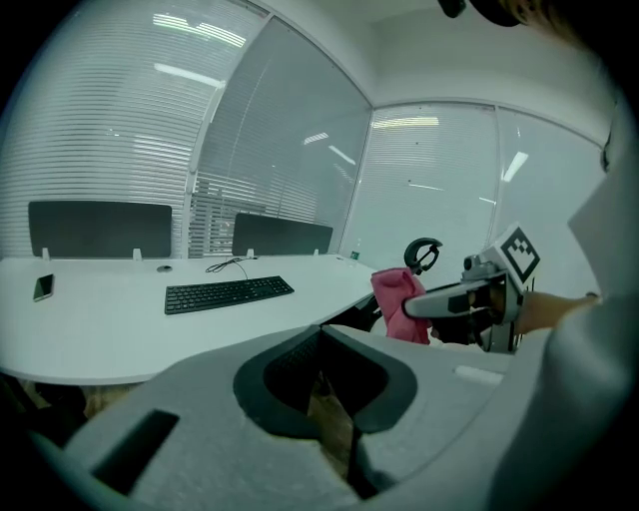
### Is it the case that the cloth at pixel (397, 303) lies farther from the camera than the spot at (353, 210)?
No

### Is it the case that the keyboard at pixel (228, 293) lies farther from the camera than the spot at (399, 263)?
No

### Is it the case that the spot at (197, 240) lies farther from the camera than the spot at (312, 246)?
No

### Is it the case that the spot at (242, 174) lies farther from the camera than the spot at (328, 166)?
No

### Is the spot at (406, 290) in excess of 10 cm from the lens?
Yes

